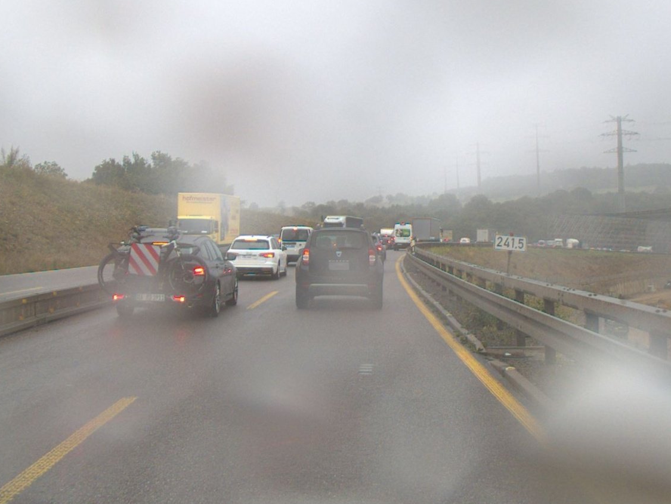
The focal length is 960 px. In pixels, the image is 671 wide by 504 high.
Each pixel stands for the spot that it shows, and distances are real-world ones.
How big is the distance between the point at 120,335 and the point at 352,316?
5076 mm

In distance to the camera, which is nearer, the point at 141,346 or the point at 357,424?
the point at 357,424

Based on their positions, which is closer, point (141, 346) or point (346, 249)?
point (141, 346)

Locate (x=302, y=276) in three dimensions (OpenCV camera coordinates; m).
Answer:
(-0.66, 0.45, 19.10)

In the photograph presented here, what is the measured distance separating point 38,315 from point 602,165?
30.9ft

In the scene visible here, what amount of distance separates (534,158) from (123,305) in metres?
7.14

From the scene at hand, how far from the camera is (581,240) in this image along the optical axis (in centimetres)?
1570

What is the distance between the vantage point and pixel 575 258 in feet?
51.6

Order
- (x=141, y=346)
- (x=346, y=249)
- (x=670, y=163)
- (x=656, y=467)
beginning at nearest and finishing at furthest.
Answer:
(x=656, y=467) → (x=141, y=346) → (x=670, y=163) → (x=346, y=249)

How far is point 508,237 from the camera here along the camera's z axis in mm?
15891

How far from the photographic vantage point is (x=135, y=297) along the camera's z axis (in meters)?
15.9

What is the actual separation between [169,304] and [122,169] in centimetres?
223

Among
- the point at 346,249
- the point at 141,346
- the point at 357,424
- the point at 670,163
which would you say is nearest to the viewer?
the point at 357,424

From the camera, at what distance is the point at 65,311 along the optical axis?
51.4ft

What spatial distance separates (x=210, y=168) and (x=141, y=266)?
1.90m

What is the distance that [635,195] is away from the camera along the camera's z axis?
15407mm

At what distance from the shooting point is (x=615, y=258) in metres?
15.7

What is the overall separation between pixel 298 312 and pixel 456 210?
4338 mm

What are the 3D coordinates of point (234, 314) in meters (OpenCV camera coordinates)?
(-1.68, 0.99, 16.11)

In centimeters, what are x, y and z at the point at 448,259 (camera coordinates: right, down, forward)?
(188, 12, 1602)

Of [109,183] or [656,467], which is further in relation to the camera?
[109,183]

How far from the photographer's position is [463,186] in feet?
52.5

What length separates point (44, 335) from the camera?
1556cm
